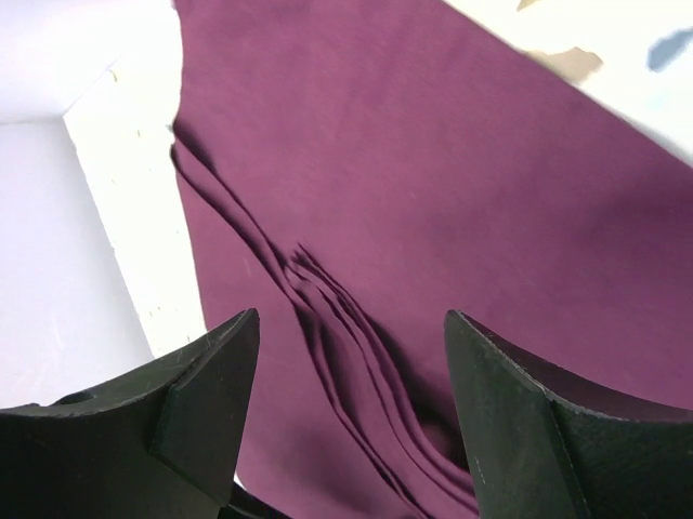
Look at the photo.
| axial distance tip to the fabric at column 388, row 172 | 11 centimeters |
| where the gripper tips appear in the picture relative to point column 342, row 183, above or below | below |
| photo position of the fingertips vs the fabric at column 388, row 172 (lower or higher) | lower |
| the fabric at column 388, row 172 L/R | right |
